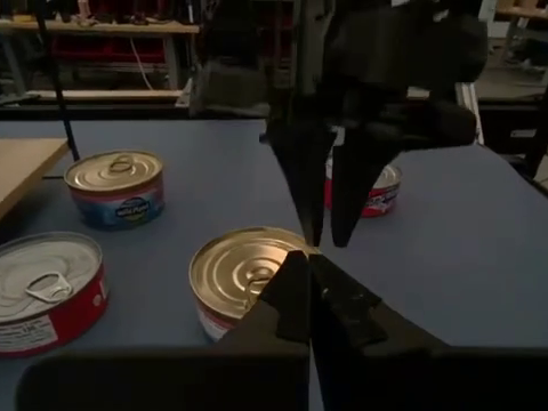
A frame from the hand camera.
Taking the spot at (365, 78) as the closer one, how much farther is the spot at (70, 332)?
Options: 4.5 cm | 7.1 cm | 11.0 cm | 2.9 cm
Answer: 4.5 cm
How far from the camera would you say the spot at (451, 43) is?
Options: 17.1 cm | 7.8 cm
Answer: 17.1 cm
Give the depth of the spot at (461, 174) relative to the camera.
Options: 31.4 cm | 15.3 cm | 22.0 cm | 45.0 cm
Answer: 45.0 cm
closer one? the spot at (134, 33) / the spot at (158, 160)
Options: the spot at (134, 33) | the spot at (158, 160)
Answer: the spot at (158, 160)
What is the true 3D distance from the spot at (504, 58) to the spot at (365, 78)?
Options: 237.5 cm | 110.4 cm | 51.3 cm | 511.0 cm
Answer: 511.0 cm
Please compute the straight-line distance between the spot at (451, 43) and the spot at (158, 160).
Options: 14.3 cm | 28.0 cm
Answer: 28.0 cm
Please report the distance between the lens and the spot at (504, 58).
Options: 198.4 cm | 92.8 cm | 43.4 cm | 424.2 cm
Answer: 424.2 cm
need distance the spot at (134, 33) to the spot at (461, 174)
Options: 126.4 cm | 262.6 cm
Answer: 262.6 cm
